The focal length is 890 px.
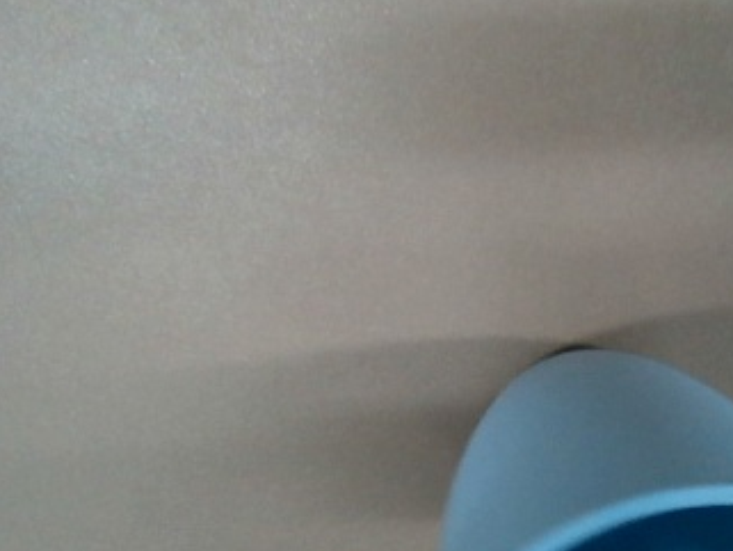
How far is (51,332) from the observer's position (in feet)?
0.705

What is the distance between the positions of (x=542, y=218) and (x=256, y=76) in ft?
0.224

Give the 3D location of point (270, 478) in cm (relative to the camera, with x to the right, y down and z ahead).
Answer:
(-2.2, 4.9, 21.6)

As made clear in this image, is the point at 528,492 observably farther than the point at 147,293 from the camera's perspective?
No

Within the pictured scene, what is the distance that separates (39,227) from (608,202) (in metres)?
0.126

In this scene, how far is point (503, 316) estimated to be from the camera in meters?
0.201

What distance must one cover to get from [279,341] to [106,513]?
0.202 feet

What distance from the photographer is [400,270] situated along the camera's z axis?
0.202 m

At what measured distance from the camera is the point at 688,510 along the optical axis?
0.202 meters

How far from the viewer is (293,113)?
198 mm

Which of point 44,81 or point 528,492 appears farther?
point 44,81

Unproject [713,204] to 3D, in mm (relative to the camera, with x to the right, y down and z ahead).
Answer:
(77, -16, 189)

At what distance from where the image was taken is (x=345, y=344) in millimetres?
207

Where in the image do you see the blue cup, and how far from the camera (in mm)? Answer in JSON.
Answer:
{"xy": [647, 456], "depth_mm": 126}

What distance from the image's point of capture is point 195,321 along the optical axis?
21.0 centimetres

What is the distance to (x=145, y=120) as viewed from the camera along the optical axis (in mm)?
202

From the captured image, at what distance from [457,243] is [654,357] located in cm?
5.3

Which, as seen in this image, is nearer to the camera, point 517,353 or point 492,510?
point 492,510
